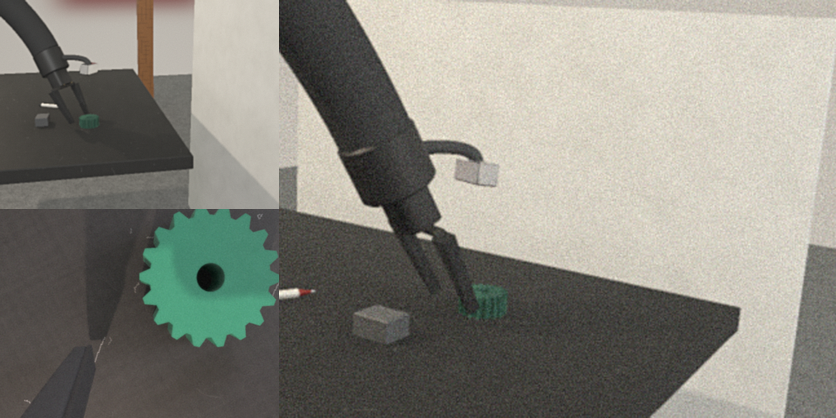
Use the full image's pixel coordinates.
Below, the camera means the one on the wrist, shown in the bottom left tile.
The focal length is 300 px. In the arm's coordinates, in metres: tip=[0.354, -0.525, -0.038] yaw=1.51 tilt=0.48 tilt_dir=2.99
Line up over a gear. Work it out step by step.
Gear: pixel (226, 267)
Where the gripper would land: (184, 349)
Gap right in the picture ≈ 0.012 m
Gap up in the picture ≈ 0.033 m
Picture right, in the arm's axes = (cos(yaw), sin(yaw)) = (cos(1.51), sin(1.51)) = (0.061, 0.998)
Picture up, in the arm's axes = (-sin(yaw), cos(yaw)) = (-0.998, 0.061)
Move = gap right × picture right + gap up × picture up = 0.012 × (0.061, 0.998) + 0.033 × (-0.998, 0.061) = (-0.032, 0.014) m
New position = tip + move = (0.354, -0.525) + (-0.032, 0.014) = (0.322, -0.511) m
Length of the move = √((-0.032)² + 0.014²) = 0.035 m
Lined up before moving (within 0.02 m)? 0.035 ≥ 0.02, so no
